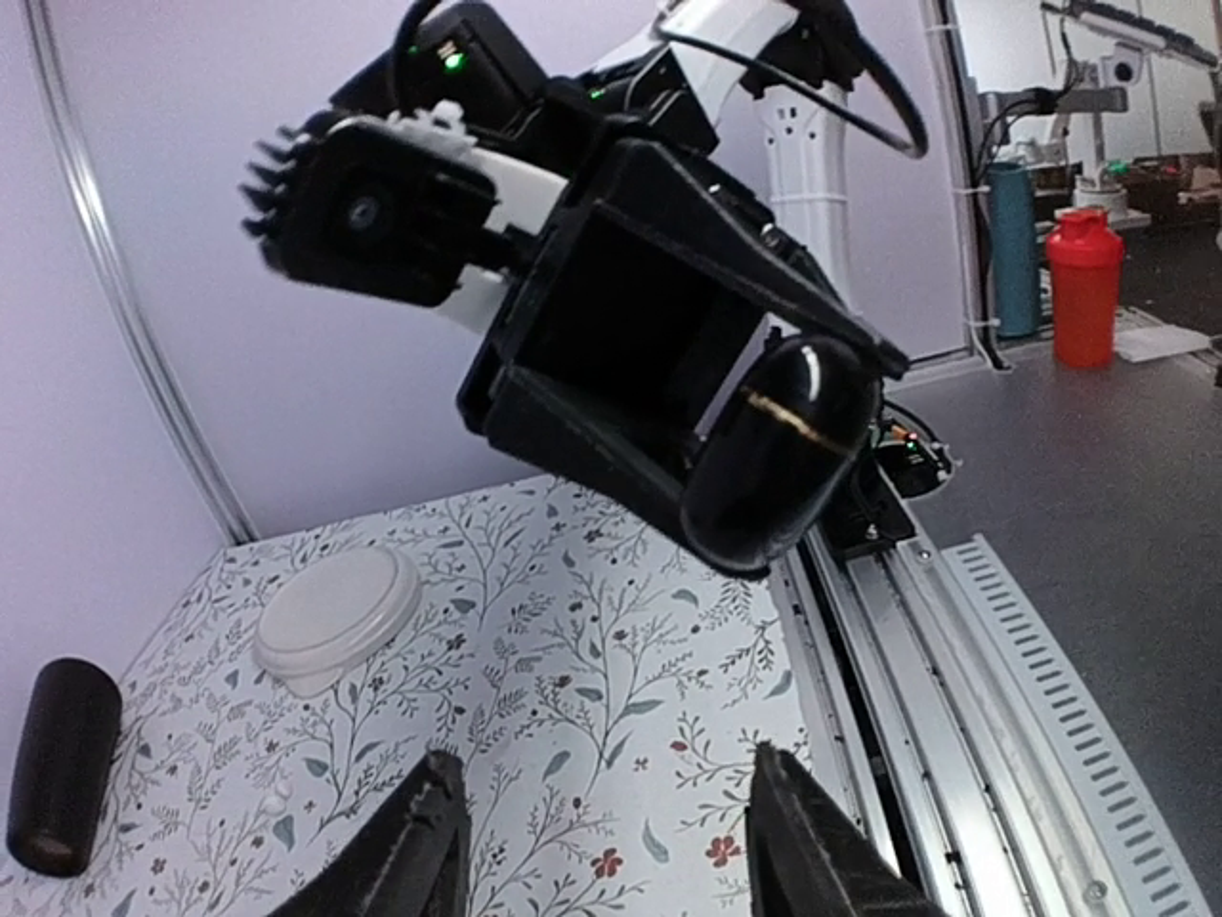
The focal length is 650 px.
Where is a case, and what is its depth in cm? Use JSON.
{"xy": [783, 449], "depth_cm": 9.9}
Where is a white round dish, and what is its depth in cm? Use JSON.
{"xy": [340, 608], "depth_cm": 55.2}
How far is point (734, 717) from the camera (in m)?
0.373
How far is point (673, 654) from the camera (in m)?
0.437
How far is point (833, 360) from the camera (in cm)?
10.1
